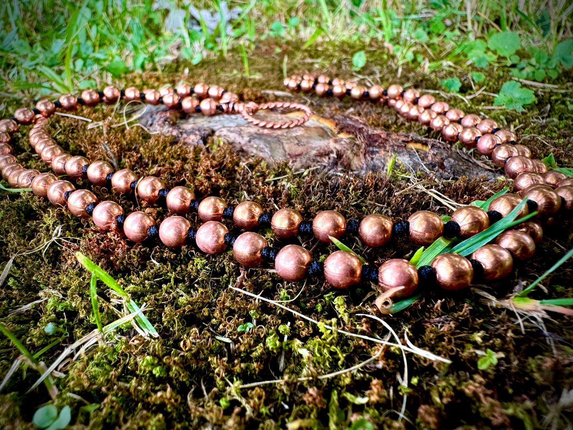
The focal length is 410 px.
When the twisted copper ring at [277, 105] and the round copper bead at [494, 261] are compared by camera distance, the farther is the twisted copper ring.
In the real world, the longest dimension of the twisted copper ring at [277, 105] is about 2.6 centimeters.
